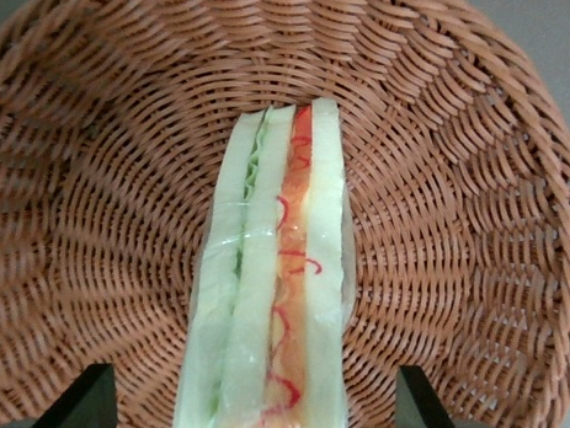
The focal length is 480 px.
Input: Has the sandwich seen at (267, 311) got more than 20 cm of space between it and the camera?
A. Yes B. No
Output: B
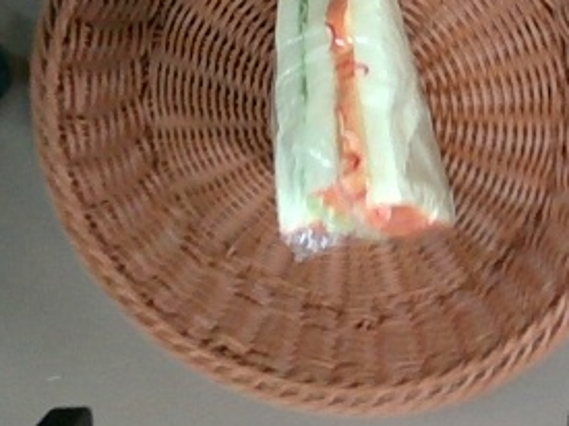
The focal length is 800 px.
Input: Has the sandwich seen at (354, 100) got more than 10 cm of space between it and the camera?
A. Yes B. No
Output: A
